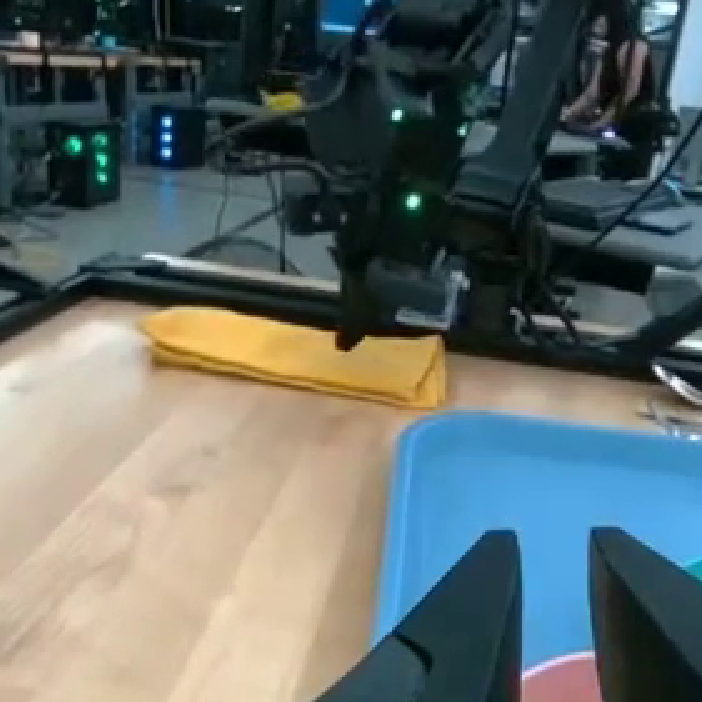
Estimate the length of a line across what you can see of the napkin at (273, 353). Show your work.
Real span ≈ 23.4 cm
Edges: (149, 338), (446, 375)
Span in pixels = √((446 - 149)² + (375 - 338)²) = 299 px
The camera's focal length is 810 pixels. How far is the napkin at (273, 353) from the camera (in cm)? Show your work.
Distance = focal length · real span / span in pixels = 810 · 23.4 / 299 = 63.4 cm
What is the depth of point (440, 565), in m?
0.421
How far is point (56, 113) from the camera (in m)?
4.141
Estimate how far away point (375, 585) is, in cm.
40.1
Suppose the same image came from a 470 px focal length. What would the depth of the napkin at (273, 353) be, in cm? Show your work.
Distance = focal length · real span / span in pixels = 470 · 23.4 / 299 = 36.8 cm
